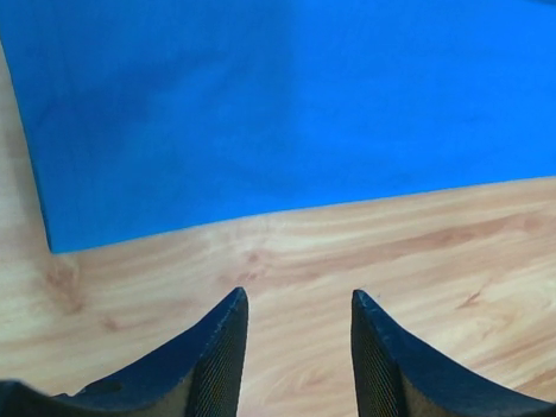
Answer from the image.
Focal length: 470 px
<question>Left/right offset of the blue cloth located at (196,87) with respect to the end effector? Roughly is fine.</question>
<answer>Maybe 43 mm left.</answer>
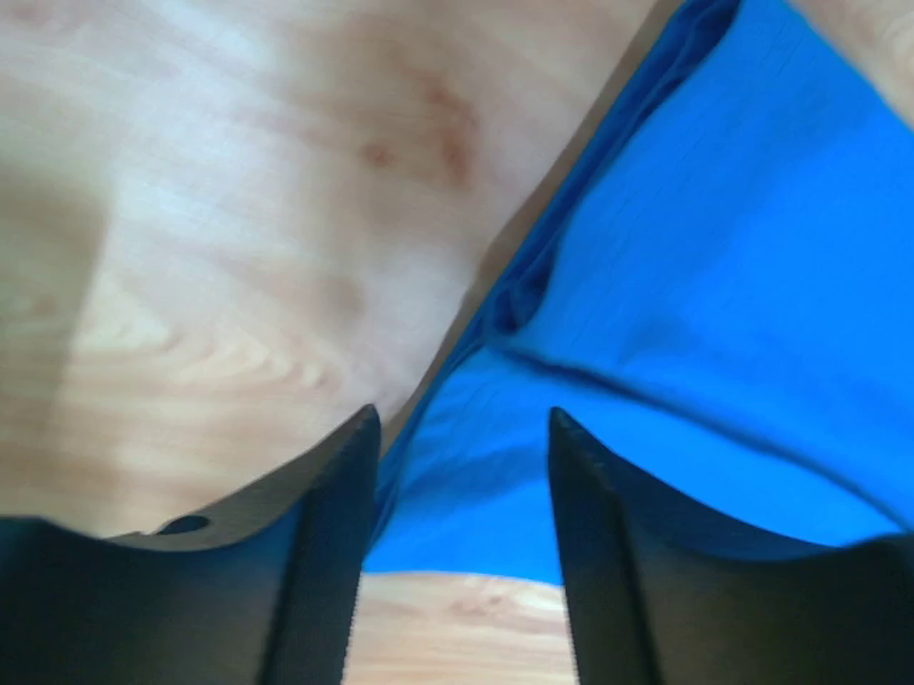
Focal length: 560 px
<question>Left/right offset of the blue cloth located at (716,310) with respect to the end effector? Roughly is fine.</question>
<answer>Maybe 80 mm right.</answer>
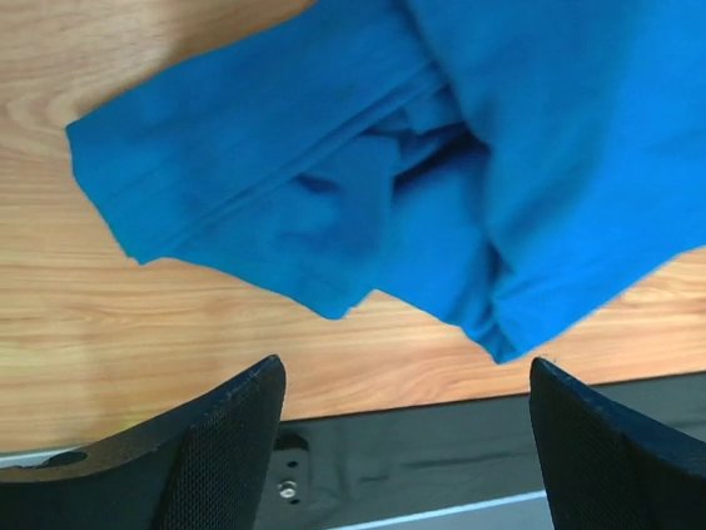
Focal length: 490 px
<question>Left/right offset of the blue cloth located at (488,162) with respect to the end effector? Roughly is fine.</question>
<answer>Maybe 27 mm right.</answer>
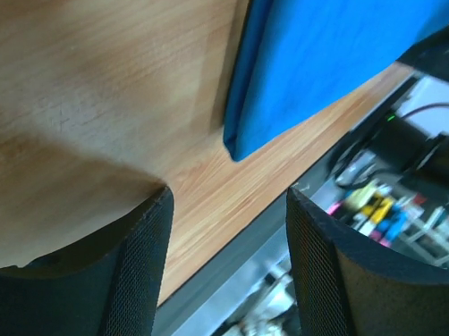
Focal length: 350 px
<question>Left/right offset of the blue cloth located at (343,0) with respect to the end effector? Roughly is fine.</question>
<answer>Maybe 43 mm right.</answer>
